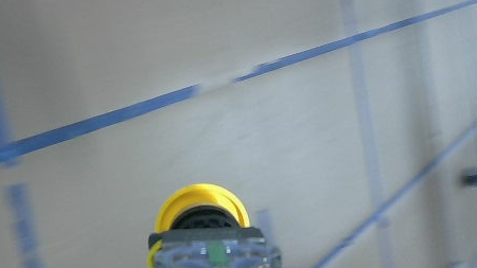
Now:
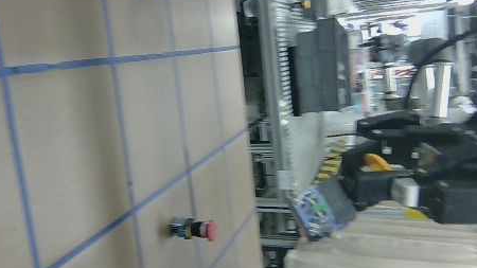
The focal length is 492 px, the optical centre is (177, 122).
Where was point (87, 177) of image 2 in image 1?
[405, 129]
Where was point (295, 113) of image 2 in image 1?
out of view
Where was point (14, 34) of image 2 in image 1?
[356, 7]
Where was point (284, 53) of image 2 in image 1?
out of view
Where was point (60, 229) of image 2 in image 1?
[390, 173]
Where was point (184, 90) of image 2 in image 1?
[476, 41]
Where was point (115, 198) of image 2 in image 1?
[425, 148]
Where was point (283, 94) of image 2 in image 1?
out of view
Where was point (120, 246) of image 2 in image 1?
[430, 192]
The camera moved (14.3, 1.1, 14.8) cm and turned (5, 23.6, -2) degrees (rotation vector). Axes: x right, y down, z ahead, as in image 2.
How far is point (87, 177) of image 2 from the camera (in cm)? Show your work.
Match in image 1: (405, 129)
Lens distortion: small
Without the rotation = (405, 129) rotated by (-5, -23.6, 2) degrees = (187, 174)
Disparity in x = 187 − 87 = 100 px
Pixels from centre = 187 − 177 = 10 px
Depth = (focal length × move right − pixels from centre × move ahead) ÷ disparity = (492 × 14.3 − 10 × 14.8) ÷ 100 = (7035.6 − 148) ÷ 100 = 6887.6 ÷ 100 = 68.9 cm
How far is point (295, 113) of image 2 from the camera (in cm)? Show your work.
Match in image 1: out of view, so can't triangulate
Depth by eye ≈ 207.4 cm
